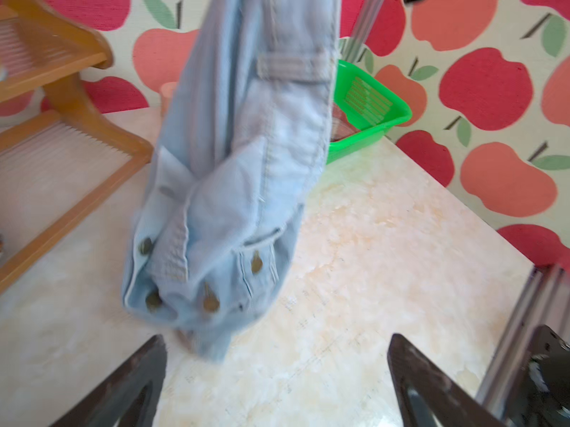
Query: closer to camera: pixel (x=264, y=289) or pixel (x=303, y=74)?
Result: Pixel (x=303, y=74).
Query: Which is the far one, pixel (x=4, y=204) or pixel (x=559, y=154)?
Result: Pixel (x=559, y=154).
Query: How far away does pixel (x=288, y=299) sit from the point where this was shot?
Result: 13 in.
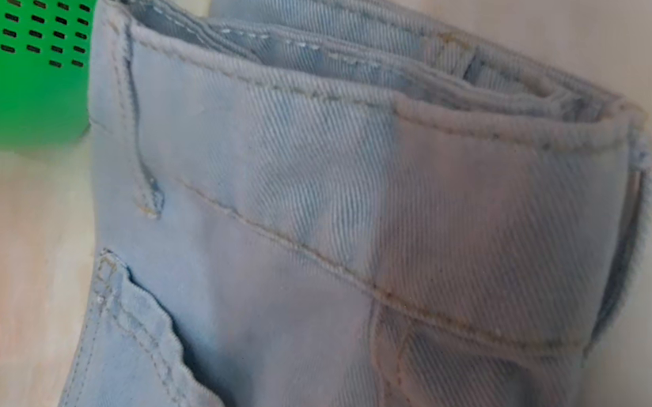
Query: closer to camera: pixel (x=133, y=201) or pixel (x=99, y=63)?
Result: Pixel (x=99, y=63).
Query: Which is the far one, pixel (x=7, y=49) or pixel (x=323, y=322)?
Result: Pixel (x=7, y=49).
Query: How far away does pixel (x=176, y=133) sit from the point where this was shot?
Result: 6 in.
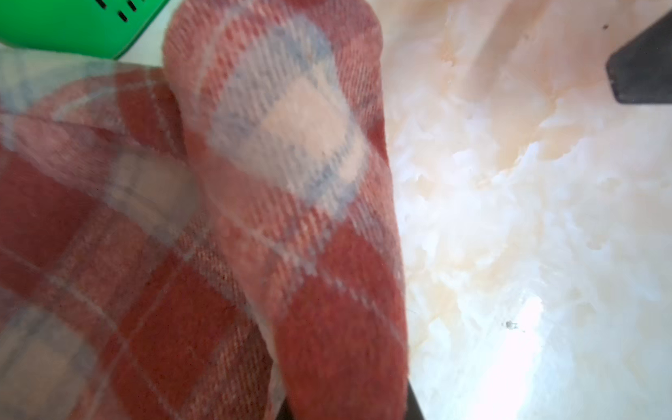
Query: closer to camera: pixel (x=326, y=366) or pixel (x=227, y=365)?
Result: Pixel (x=326, y=366).
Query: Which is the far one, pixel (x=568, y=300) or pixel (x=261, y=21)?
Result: Pixel (x=568, y=300).
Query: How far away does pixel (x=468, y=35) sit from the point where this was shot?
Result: 6 in.
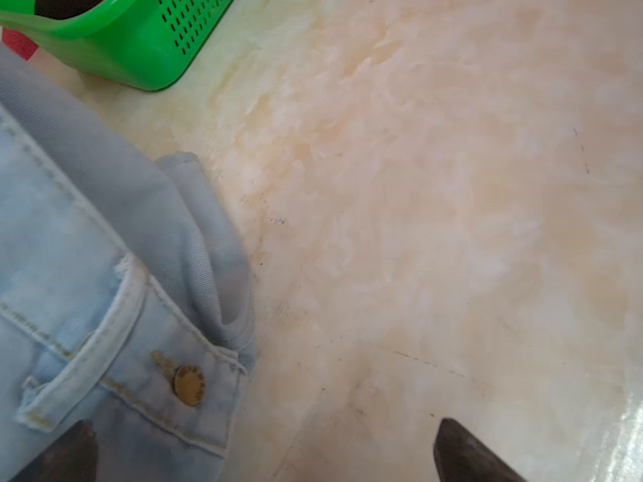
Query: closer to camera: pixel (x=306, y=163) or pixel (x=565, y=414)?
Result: Pixel (x=565, y=414).
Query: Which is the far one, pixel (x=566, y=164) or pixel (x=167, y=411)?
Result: Pixel (x=566, y=164).
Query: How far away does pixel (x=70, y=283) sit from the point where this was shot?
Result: 4 in.
